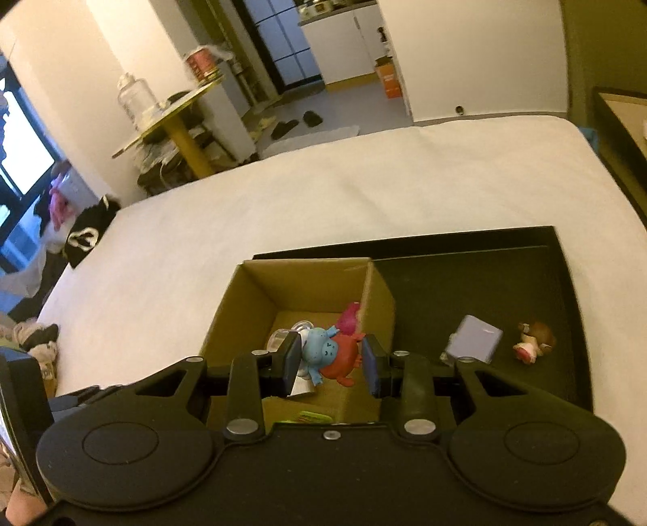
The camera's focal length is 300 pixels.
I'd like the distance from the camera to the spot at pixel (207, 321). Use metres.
0.408 metres or so.

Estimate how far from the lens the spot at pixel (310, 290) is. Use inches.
The depth is 11.9 inches.

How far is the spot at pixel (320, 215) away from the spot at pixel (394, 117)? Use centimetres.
Approximately 141.8 centimetres.

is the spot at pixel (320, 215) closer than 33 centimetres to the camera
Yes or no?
no

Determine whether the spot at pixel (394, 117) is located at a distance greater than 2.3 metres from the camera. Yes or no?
no

